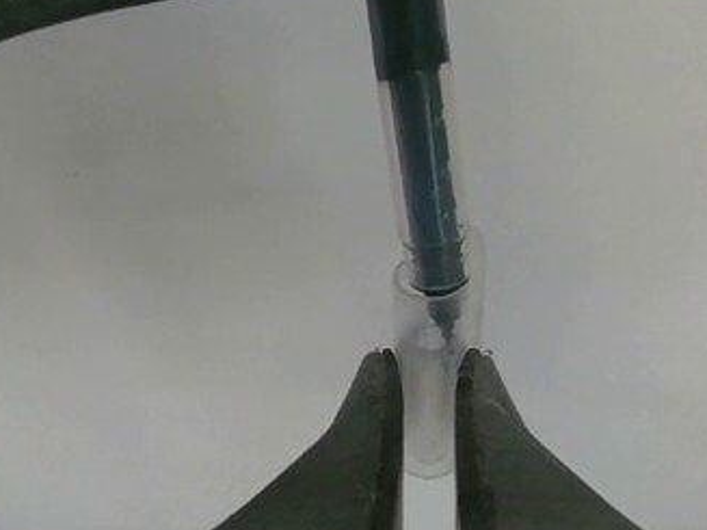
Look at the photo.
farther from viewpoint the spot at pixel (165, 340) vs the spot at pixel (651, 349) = The spot at pixel (165, 340).
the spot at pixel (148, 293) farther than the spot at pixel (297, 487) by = 37.1 centimetres.
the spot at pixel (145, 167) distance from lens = 41.0 centimetres.
